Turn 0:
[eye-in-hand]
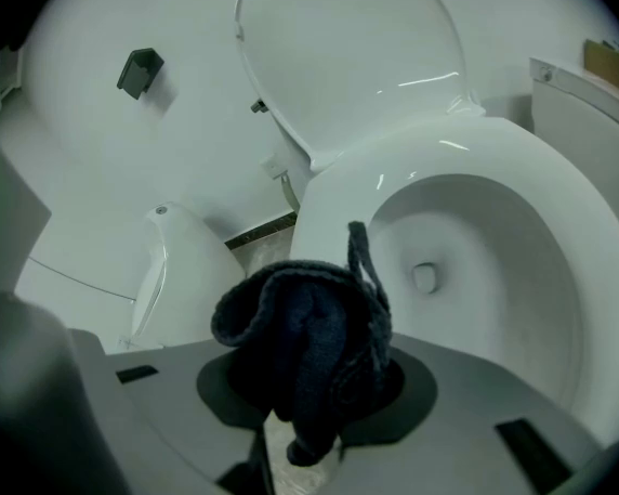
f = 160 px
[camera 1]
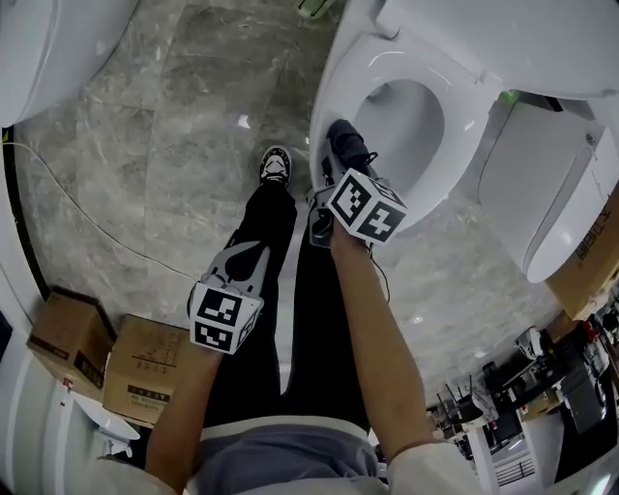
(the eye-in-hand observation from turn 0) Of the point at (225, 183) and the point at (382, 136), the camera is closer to the point at (382, 136).
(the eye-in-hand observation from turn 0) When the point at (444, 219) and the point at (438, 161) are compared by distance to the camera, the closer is the point at (438, 161).
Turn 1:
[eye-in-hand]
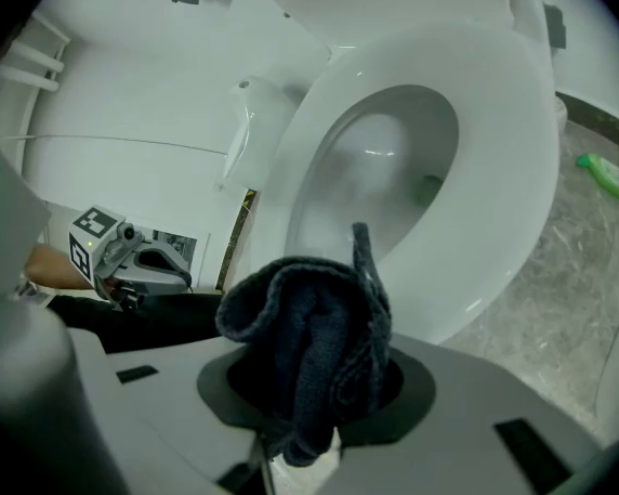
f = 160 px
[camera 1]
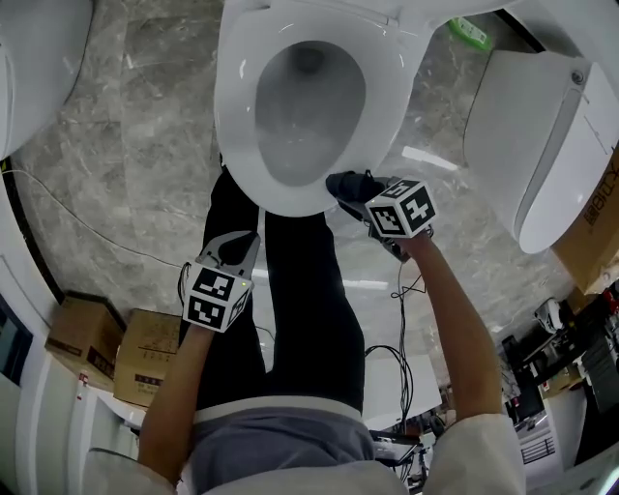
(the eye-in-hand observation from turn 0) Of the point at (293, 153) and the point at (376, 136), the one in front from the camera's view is the point at (376, 136).
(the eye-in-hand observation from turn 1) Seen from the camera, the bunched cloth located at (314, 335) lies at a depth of 7 centimeters.
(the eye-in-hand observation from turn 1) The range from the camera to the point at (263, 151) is 84 centimeters.
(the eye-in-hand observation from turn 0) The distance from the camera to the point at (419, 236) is 31 centimeters.
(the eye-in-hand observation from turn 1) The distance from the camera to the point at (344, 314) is 8 centimeters.
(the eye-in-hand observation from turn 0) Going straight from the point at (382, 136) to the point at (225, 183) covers 78 centimeters.
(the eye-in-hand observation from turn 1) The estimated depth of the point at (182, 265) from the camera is 20 centimeters.
